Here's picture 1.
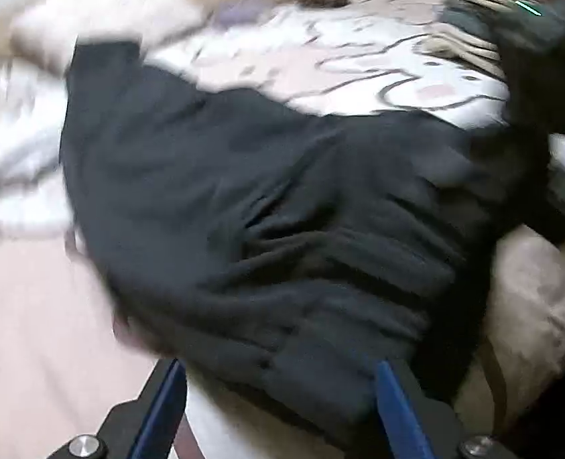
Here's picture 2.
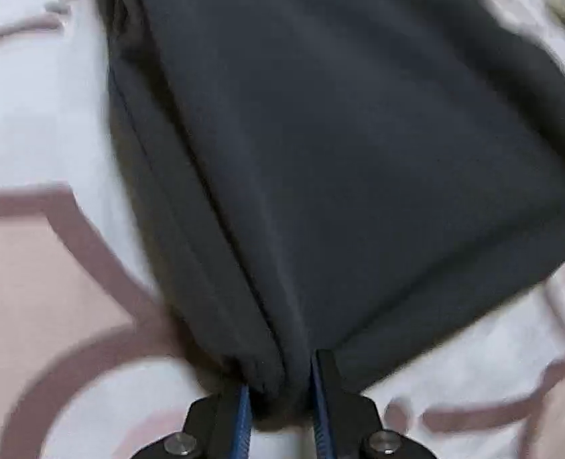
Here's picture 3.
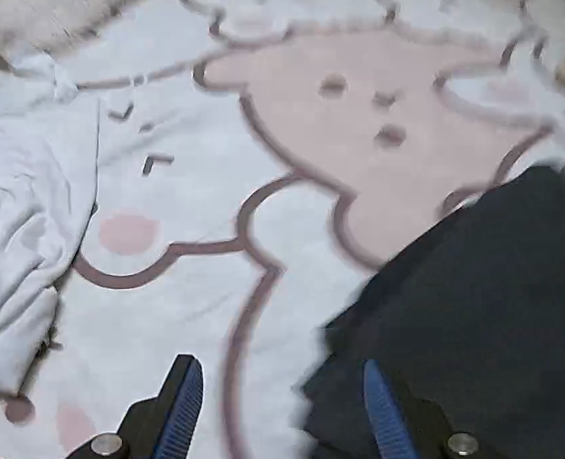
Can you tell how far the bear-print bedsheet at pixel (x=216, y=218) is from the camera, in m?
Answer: Somewhere near 0.316 metres.
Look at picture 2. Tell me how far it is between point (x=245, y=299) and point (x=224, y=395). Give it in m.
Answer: About 0.025 metres.
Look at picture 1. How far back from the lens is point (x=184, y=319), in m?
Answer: I'd estimate 0.207 metres.
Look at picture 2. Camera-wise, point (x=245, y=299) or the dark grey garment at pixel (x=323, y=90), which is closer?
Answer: It's point (x=245, y=299).
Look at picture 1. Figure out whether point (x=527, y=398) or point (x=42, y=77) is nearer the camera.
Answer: It's point (x=527, y=398).
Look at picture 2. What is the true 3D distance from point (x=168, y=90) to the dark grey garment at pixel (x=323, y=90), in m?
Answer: Around 0.062 metres.
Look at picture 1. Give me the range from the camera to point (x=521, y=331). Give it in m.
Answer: Around 0.211 metres.
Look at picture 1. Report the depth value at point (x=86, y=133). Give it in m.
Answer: Close to 0.508 metres.
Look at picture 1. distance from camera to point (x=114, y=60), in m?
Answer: Close to 0.752 metres.
